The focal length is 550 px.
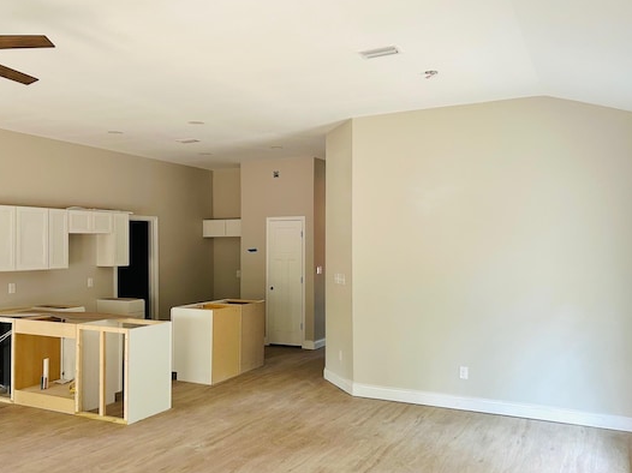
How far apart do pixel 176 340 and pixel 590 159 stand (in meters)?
4.75

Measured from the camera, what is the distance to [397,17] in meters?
3.15

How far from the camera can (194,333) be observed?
20.9 ft

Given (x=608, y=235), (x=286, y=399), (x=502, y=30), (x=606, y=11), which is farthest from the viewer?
(x=286, y=399)

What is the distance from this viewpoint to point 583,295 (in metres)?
4.84

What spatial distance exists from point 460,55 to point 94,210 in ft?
16.4

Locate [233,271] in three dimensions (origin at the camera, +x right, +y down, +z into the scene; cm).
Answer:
(-143, 62, 956)

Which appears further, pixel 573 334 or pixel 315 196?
pixel 315 196

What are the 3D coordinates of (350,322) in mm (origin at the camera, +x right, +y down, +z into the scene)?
(364, 917, 5902)

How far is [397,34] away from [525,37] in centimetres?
77

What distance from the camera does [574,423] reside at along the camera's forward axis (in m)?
4.86

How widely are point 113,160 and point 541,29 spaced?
6.01 m

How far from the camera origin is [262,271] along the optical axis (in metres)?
8.78

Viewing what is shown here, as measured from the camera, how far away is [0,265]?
19.0 ft

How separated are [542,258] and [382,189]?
1.66m

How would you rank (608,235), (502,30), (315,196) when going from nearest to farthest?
(502,30)
(608,235)
(315,196)

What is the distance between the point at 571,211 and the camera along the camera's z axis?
4.90 m

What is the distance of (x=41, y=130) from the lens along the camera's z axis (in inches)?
247

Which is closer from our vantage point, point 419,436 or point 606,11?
point 606,11

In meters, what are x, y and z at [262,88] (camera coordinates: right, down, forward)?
(-0.45, -1.24, 4.64)

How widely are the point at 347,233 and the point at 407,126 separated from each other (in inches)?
50.4

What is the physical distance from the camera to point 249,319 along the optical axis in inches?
274

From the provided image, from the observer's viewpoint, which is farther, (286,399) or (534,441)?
(286,399)
